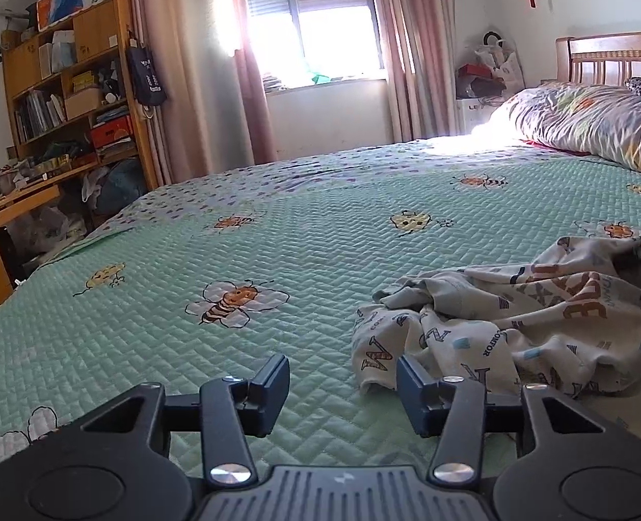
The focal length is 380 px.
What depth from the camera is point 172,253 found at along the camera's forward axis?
693 millimetres

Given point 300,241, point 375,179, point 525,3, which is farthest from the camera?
point 525,3

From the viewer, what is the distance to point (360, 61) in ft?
8.912

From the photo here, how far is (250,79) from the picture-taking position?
7.287ft

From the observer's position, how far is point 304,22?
2.733 metres

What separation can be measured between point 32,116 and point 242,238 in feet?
7.358

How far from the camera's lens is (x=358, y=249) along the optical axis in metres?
0.552

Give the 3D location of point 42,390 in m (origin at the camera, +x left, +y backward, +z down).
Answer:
(0.321, -0.331, 0.143)

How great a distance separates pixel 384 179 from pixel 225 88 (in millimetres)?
1717

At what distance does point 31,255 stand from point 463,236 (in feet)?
7.084

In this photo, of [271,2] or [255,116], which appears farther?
[271,2]

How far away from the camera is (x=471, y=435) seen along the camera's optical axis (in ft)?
0.227

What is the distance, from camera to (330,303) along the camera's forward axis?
420 millimetres

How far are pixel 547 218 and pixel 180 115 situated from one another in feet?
7.329

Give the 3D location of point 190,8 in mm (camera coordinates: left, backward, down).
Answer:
(862, -1965, -1621)

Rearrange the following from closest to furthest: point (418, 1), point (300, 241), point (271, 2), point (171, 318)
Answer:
point (171, 318), point (300, 241), point (418, 1), point (271, 2)

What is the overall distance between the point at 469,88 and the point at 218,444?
2.557m

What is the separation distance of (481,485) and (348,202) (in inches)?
29.97

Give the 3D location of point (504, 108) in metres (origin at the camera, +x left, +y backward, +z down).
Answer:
(-0.826, -1.497, -0.704)

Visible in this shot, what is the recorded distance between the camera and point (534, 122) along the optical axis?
3.970 ft

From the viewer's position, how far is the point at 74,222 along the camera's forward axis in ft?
6.408

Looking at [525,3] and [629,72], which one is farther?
[525,3]

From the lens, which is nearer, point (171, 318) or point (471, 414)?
point (471, 414)
